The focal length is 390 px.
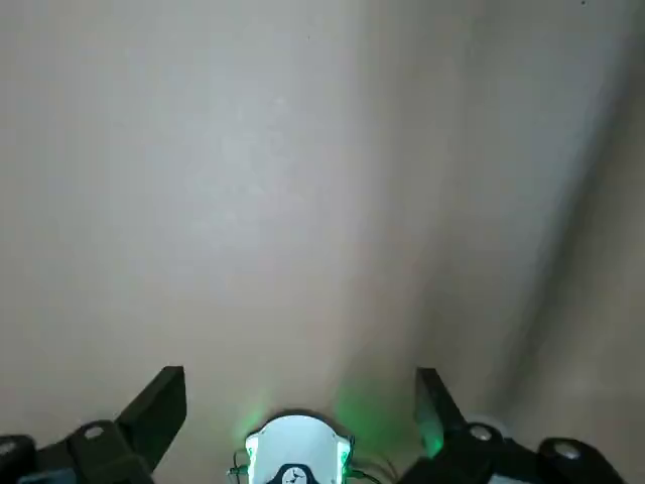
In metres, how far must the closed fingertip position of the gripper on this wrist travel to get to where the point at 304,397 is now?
0.558

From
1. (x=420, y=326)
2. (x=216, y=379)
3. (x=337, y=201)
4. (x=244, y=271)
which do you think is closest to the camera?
(x=337, y=201)

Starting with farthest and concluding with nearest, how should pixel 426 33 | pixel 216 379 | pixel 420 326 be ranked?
1. pixel 216 379
2. pixel 420 326
3. pixel 426 33

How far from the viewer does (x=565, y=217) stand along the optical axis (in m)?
0.526

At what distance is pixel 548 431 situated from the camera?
706mm

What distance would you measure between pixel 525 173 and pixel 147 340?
60.4cm

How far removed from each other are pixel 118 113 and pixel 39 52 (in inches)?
3.89

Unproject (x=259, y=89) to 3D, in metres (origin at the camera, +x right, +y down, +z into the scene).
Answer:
(-0.076, -0.186, 0.457)

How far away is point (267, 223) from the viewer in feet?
1.744

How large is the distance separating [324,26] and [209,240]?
30.5cm

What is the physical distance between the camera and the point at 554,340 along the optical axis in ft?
2.025

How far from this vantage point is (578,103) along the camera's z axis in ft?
1.519

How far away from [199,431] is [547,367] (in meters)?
0.618

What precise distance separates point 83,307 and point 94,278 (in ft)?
0.193

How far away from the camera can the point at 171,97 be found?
46.1 centimetres

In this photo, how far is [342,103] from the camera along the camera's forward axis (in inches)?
18.28

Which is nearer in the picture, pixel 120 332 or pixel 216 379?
pixel 120 332

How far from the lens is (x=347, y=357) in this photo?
2.078ft

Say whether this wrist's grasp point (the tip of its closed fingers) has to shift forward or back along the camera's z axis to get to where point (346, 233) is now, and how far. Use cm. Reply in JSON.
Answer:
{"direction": "forward", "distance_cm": 38.1}

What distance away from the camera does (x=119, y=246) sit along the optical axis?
1.798ft

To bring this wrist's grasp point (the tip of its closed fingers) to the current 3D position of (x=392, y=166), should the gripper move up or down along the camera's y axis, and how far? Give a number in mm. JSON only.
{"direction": "up", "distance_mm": 153}

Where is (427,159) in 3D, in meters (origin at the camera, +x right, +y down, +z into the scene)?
(0.131, -0.111, 0.493)

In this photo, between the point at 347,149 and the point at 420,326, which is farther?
the point at 420,326

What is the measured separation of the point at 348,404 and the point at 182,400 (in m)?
0.590

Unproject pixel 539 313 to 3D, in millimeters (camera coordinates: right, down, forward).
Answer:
(330, 100, 594)

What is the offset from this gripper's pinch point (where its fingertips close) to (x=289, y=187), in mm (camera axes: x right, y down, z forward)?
(-37, -129, 353)
